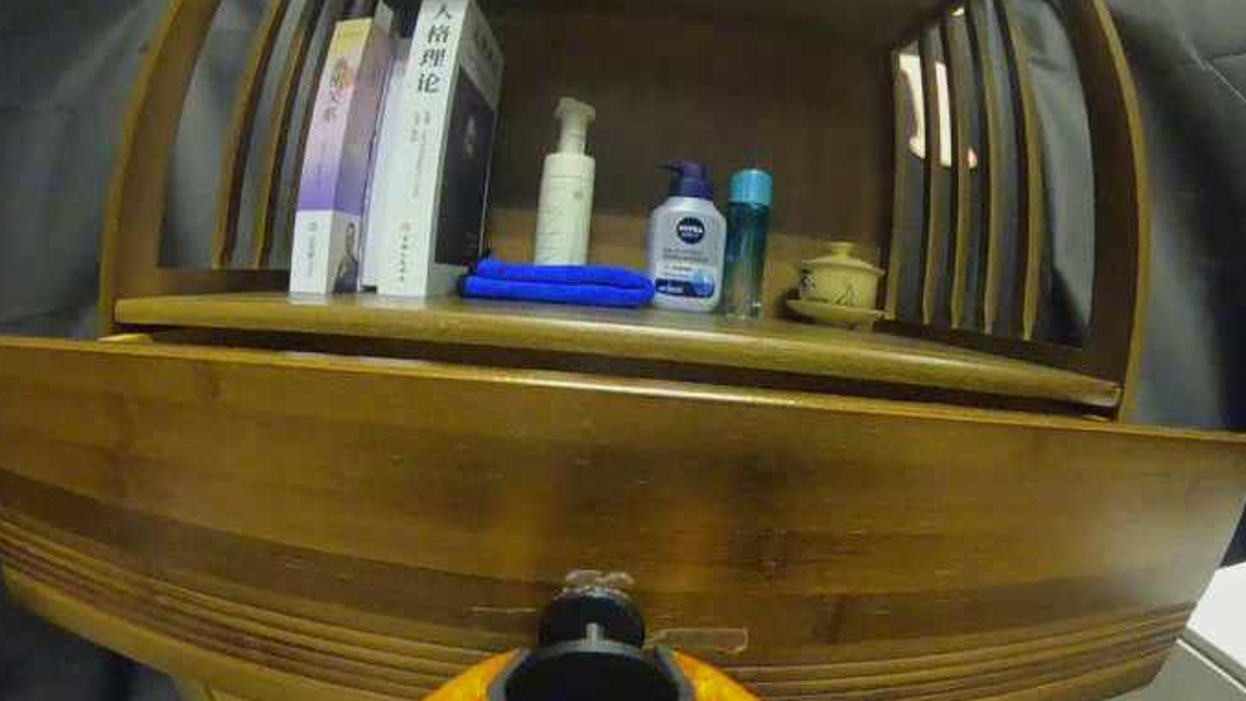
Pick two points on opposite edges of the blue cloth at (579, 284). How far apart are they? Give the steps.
Actual size ≈ 13.3 cm
Opposite edges: (465, 277), (653, 289)
Apparent size = sqrt((653 - 465)^2 + (289 - 277)^2) = 188 px
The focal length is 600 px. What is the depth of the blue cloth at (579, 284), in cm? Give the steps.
Distance = focal length * actual size / apparent size = 600 * 13.3 / 188 = 42.4 cm
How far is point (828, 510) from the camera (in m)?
0.145
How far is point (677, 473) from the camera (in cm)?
14.2
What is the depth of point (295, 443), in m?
0.142
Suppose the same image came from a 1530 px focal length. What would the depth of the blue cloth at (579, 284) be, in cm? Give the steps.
Distance = focal length * actual size / apparent size = 1530 * 13.3 / 188 = 108.2 cm
